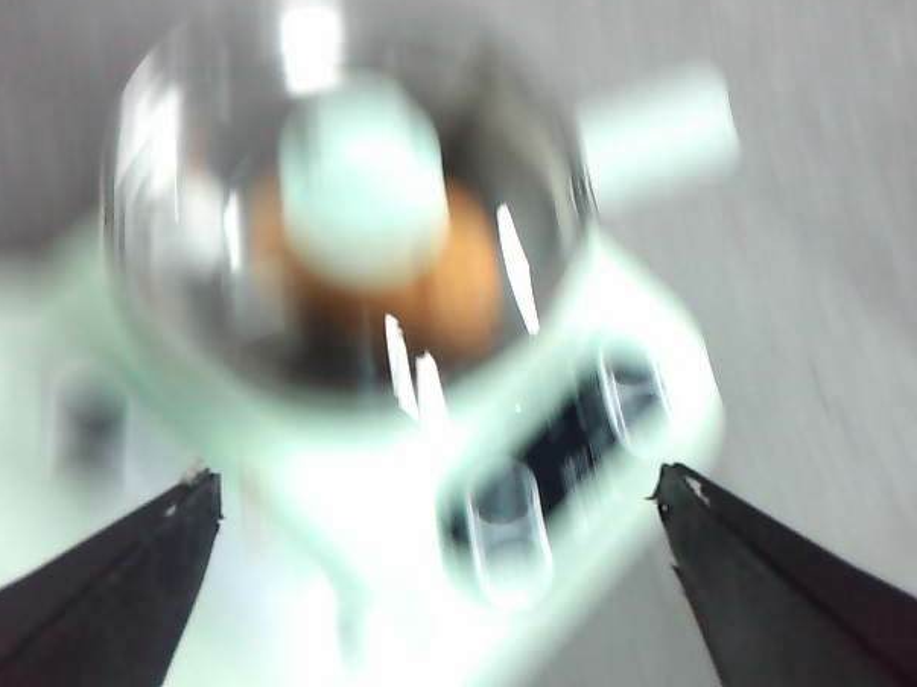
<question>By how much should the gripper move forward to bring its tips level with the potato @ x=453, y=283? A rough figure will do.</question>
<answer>Approximately 12 cm.</answer>
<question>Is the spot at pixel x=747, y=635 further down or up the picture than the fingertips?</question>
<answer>Down.</answer>
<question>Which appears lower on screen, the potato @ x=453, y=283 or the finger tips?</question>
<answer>The finger tips.</answer>
